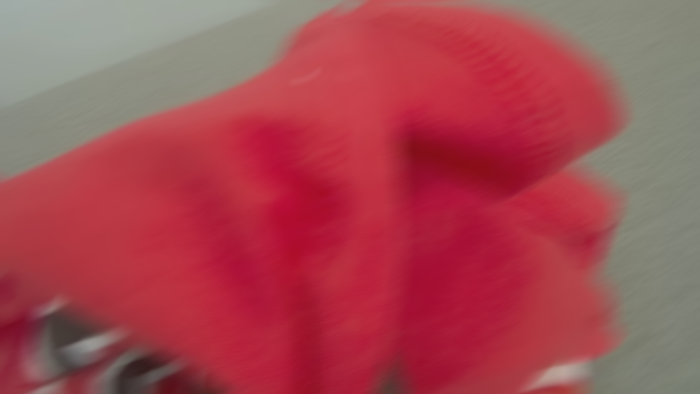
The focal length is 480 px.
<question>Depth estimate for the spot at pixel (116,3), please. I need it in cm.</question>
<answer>55.4 cm</answer>
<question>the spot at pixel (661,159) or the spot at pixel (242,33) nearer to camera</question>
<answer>The spot at pixel (661,159)</answer>
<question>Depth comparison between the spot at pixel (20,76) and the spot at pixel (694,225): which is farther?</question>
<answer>The spot at pixel (20,76)</answer>
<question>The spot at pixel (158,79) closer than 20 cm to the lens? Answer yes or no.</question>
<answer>No</answer>
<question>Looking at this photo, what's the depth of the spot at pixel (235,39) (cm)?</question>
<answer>35.6 cm</answer>
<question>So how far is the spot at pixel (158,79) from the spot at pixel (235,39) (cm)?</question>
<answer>6.3 cm</answer>
